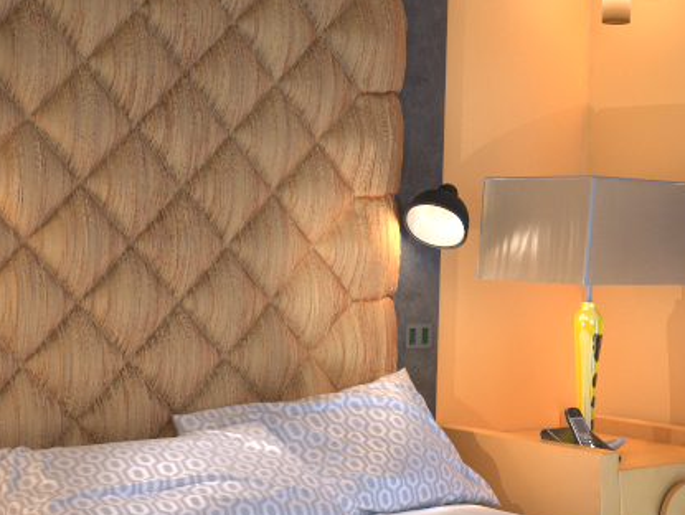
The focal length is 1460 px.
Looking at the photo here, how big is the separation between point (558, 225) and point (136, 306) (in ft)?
3.91

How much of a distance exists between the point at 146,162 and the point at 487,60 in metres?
1.35

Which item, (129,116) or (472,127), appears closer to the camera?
(129,116)

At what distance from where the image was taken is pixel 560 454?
158 inches

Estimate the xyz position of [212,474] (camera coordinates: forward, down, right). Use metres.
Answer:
(3.35, 0.49, -0.30)

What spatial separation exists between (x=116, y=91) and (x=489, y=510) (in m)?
1.46

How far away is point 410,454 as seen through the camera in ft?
12.5

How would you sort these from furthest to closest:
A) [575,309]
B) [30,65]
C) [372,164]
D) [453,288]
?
[575,309], [453,288], [372,164], [30,65]

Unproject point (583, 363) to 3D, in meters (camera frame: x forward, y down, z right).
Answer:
(4.22, 0.31, 0.70)

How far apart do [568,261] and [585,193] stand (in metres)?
0.19

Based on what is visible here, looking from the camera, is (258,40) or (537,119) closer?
(258,40)

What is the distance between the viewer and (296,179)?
157 inches

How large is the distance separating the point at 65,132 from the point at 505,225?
1327mm

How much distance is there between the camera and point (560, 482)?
400 cm

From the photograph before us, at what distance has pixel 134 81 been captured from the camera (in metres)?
3.62

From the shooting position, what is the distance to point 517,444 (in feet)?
13.5

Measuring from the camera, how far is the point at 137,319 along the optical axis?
12.0 feet

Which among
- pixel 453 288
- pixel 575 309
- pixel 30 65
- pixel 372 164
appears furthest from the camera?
pixel 575 309

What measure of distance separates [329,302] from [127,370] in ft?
2.12

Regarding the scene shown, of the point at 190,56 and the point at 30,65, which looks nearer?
the point at 30,65

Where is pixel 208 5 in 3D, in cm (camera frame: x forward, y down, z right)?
(376, -65, -34)

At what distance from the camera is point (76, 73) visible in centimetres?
355

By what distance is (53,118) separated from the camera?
3496 millimetres
